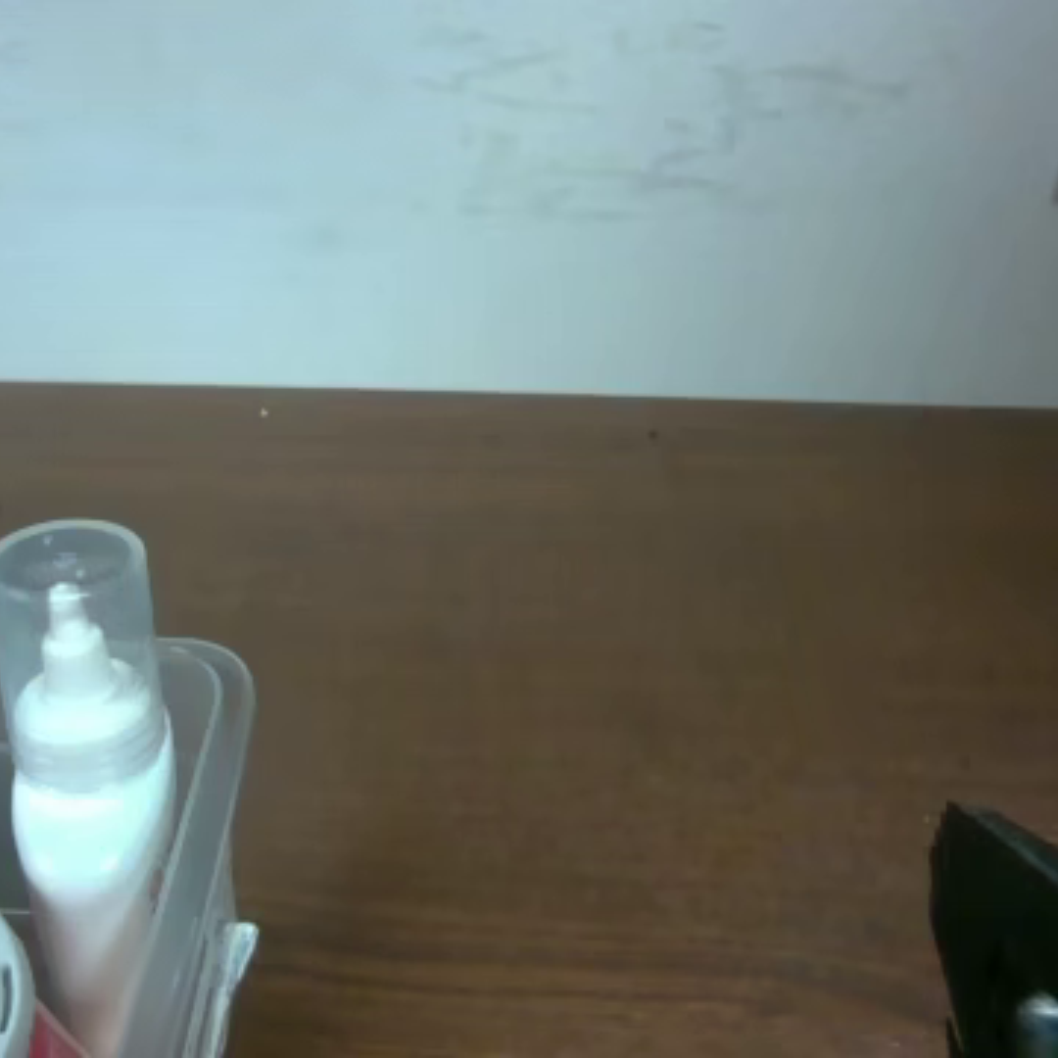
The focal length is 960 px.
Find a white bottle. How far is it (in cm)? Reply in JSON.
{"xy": [95, 762], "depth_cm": 18.4}
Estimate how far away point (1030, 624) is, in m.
0.409
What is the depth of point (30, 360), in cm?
63.4
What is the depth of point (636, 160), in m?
0.552
